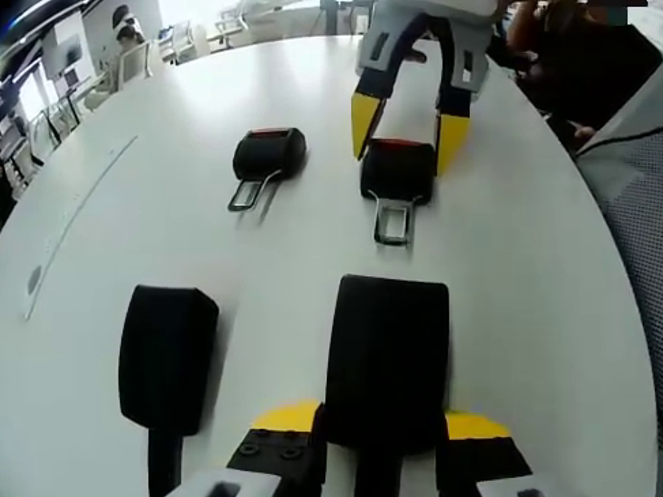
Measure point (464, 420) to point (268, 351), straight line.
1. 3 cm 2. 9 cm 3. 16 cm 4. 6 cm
2. 9 cm
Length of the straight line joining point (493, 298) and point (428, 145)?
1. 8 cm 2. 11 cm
2. 11 cm
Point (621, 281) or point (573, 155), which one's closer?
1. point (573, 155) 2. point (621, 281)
2. point (621, 281)
